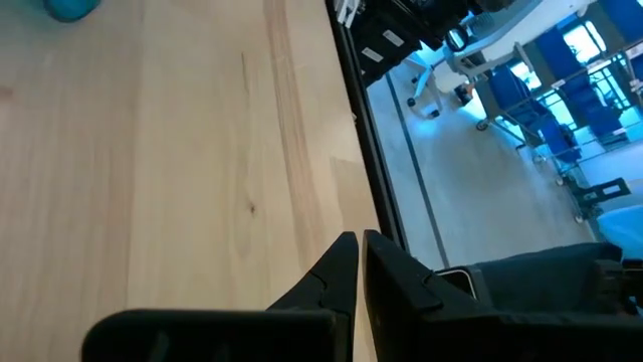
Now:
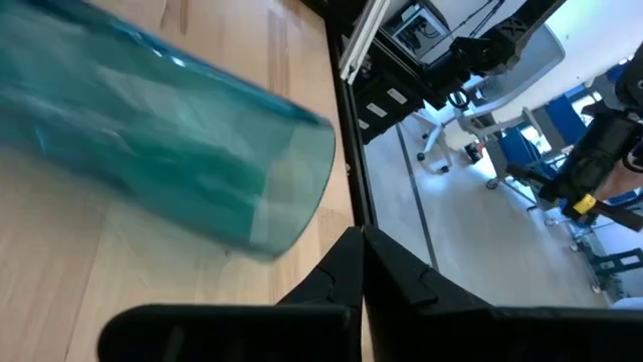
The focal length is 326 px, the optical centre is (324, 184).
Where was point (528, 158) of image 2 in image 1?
[518, 96]
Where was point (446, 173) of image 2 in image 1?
[437, 117]
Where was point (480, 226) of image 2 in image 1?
[471, 168]
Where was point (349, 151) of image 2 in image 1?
[353, 99]
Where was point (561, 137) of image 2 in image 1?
[550, 71]
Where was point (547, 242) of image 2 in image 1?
[534, 179]
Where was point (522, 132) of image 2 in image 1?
[512, 69]
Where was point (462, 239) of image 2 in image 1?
[454, 182]
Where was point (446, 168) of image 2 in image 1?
[437, 112]
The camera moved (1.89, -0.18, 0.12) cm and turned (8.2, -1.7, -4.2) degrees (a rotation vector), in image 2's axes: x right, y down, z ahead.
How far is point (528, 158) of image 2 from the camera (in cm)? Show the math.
Same point in image 1: (518, 96)
Lens distortion: small
With the camera's turn undone = (518, 96) rotated by (-8.2, 1.7, 4.2) degrees = (531, 158)
Shift in x = 531 - 528 = 3 px, too small to triangulate
Depth ~ 291.3 cm
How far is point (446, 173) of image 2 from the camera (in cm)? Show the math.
Same point in image 1: (437, 117)
Lens distortion: small
With the camera's turn undone = (437, 117) rotated by (-8.2, 1.7, 4.2) degrees = (449, 173)
Shift in x = 449 - 446 = 3 px, too small to triangulate
Depth ~ 252.3 cm
